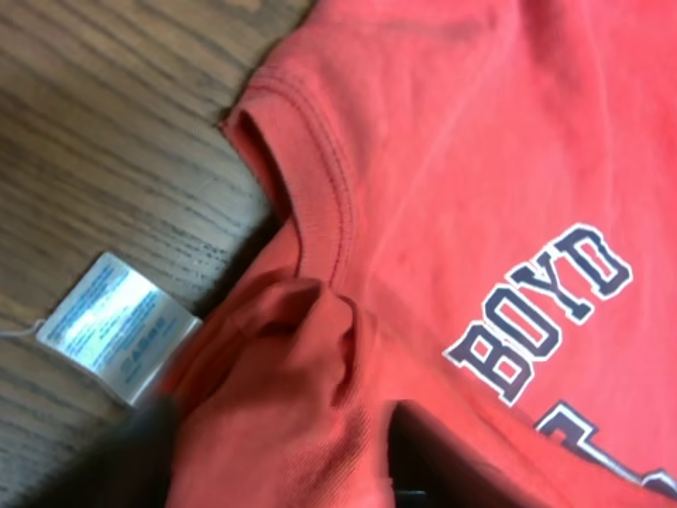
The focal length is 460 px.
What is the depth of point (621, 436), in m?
0.214
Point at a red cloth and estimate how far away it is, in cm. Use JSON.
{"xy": [485, 141], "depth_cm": 17.8}
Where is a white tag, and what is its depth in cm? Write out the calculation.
Location: (119, 325)
Edge pixels: (70, 292), (163, 366)
Size in pixels = √((163 − 70)² + (366 − 292)²) = 119 px
Physical size ≈ 3.6 cm
Distance from the camera = focal length × physical size / size in pixels = 460 × 3.6 / 119 = 13.9 cm
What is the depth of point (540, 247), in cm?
19.1
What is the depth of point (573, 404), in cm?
20.3
